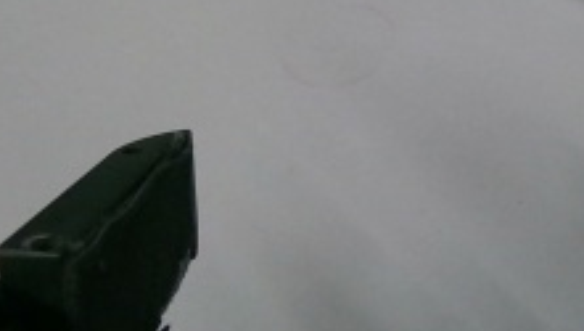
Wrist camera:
How much distance separates the camera from point 22,329 (mm)?
67 mm
Seen from the camera, which is farther off, point 376,213 or point 104,279?
Point 376,213
Which one's nearer, point 429,181 or point 46,162?
Point 429,181
How far does point 344,303 lie from the point of view of this shot (mm)?
141 mm
Need depth of point 352,276 from the camera. [mm]
144 mm
distance from point 376,213 to point 46,162 (mm)?
109 mm
